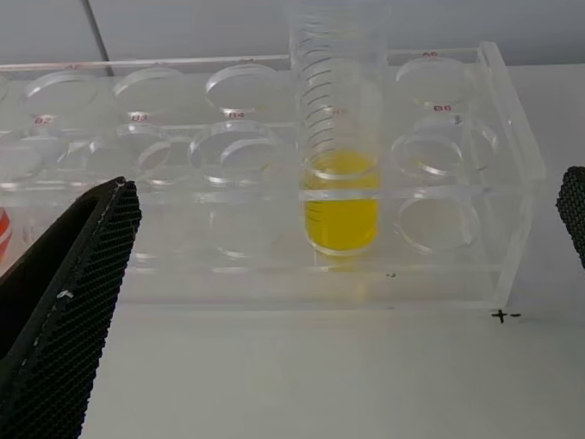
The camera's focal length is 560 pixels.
Operator: Can you tell how far pixel column 384, row 266 is from the camera in millimeters? Roughly is fine.
Robot: Maybe 230 mm.
Operator: Can you tell how far pixel column 204, row 2 is from the camera in millimeters? Roughly is fine.
Robot: Maybe 328 mm.
Operator: Can you tell how far pixel column 456, row 352 is from the camera in millimeters? Roughly is fine.
Robot: Maybe 210 mm.
